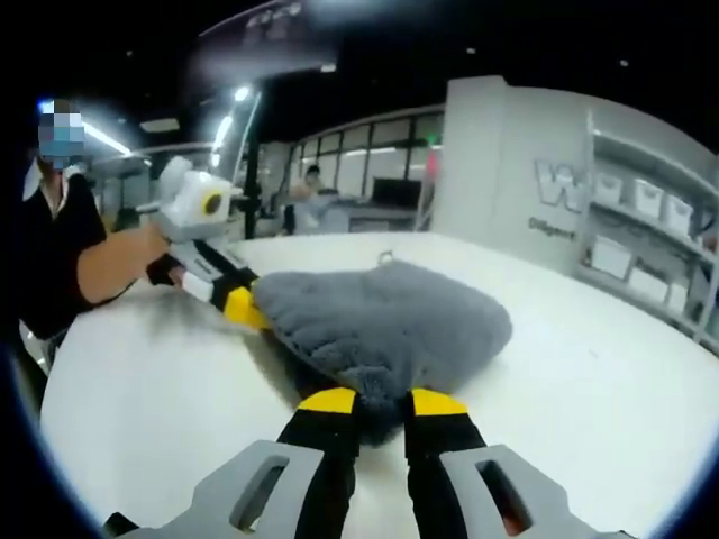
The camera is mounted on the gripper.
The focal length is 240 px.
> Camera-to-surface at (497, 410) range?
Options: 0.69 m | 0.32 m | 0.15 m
0.15 m
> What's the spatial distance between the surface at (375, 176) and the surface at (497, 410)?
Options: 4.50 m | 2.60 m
4.50 m
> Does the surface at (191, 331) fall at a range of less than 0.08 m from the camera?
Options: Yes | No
No
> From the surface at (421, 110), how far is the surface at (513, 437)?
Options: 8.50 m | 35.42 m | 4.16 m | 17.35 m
4.16 m
